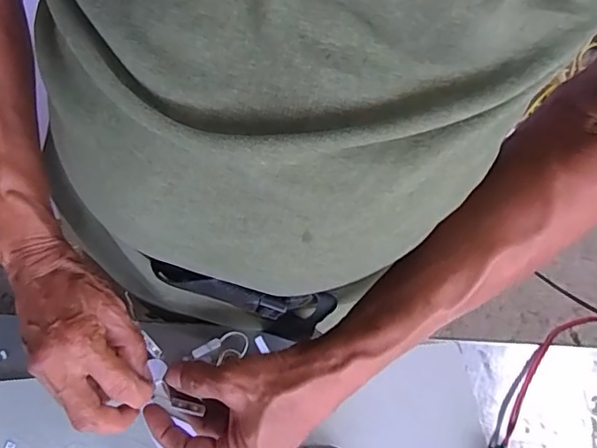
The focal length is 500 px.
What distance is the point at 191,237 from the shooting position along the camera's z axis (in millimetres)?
265

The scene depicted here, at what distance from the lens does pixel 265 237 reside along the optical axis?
260 mm

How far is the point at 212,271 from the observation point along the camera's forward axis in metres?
0.280

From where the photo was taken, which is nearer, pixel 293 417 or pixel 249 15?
pixel 249 15

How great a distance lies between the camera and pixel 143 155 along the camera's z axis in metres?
0.246

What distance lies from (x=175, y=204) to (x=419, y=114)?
0.406ft

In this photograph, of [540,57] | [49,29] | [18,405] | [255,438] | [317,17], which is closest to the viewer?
[317,17]

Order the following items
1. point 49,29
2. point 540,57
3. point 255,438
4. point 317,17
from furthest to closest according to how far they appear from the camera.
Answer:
point 255,438, point 49,29, point 540,57, point 317,17

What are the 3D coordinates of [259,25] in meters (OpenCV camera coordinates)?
(-0.019, -0.088, 0.225)

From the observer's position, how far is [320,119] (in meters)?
0.239

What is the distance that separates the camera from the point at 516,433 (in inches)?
17.98

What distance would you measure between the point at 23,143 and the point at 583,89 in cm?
35.8

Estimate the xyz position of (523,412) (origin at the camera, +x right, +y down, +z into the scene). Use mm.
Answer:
(184, 159, 466)

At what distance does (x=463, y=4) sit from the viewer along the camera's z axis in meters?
0.196

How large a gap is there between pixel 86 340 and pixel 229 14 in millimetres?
216

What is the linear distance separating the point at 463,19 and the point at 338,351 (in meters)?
0.200

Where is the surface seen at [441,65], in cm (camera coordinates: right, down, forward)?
(6.3, -7.2, 24.6)

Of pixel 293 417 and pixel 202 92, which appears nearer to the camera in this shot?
pixel 202 92

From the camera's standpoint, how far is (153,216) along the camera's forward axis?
0.857 ft

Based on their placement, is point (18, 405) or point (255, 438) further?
point (18, 405)

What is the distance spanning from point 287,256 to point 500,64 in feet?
0.433

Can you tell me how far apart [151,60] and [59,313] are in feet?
0.595

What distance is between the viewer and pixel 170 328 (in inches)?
17.24
